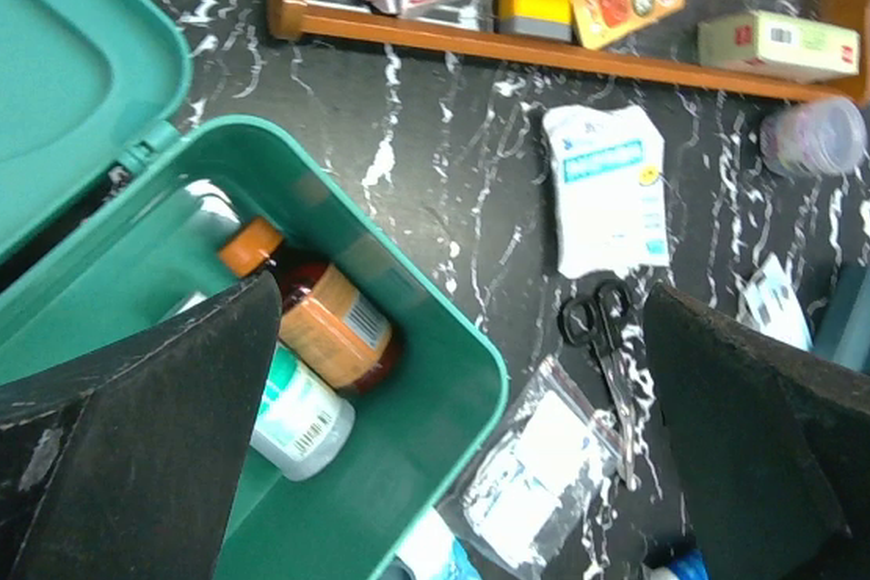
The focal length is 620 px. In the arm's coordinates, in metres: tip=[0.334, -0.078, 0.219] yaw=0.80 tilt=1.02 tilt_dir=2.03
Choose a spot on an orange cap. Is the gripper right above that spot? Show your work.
Orange cap: at (251, 246)
Spot straight below the gripper: (302, 272)
Error right in the image ~ -0.022 m
Error up in the image ~ 0.012 m
Image right, in the arm's axes = (cos(yaw), sin(yaw)) = (cos(0.80), sin(0.80)) = (0.697, 0.717)
Image up, in the arm's axes = (-sin(yaw), cos(yaw)) = (-0.717, 0.697)
Move = error right * image right + error up * image up = -0.022 * (0.697, 0.717) + 0.012 * (-0.717, 0.697) = (-0.024, -0.007) m
New position = tip + move = (0.334, -0.078) + (-0.024, -0.007) = (0.310, -0.085) m
Length of the move = sqrt((-0.024)**2 + (-0.007)**2) = 0.025 m
Lined up (within 0.02 m)? 0.025 >= 0.02, so no
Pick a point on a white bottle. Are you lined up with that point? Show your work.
White bottle: at (297, 414)
Spot straight below the gripper: (302, 272)
Error right in the image ~ -0.002 m
Error up in the image ~ -0.066 m
Image right, in the arm's axes = (cos(yaw), sin(yaw)) = (cos(0.80), sin(0.80)) = (0.697, 0.717)
Image up, in the arm's axes = (-sin(yaw), cos(yaw)) = (-0.717, 0.697)
Move = error right * image right + error up * image up = -0.002 * (0.697, 0.717) + (-0.066) * (-0.717, 0.697) = (0.046, -0.047) m
New position = tip + move = (0.334, -0.078) + (0.046, -0.047) = (0.380, -0.125) m
Length of the move = sqrt(0.046**2 + (-0.047)**2) = 0.066 m
Lined up (within 0.02 m)? 0.066 >= 0.02, so no
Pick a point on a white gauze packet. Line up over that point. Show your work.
White gauze packet: at (607, 187)
Spot straight below the gripper: (302, 272)
Error right in the image ~ 0.205 m
Error up in the image ~ 0.053 m
Image right, in the arm's axes = (cos(yaw), sin(yaw)) = (cos(0.80), sin(0.80)) = (0.697, 0.717)
Image up, in the arm's axes = (-sin(yaw), cos(yaw)) = (-0.717, 0.697)
Move = error right * image right + error up * image up = 0.205 * (0.697, 0.717) + 0.053 * (-0.717, 0.697) = (0.105, 0.184) m
New position = tip + move = (0.334, -0.078) + (0.105, 0.184) = (0.439, 0.106) m
Length of the move = sqrt(0.105**2 + 0.184**2) = 0.212 m
Lined up already (within 0.02 m)? 0.212 >= 0.02, so no
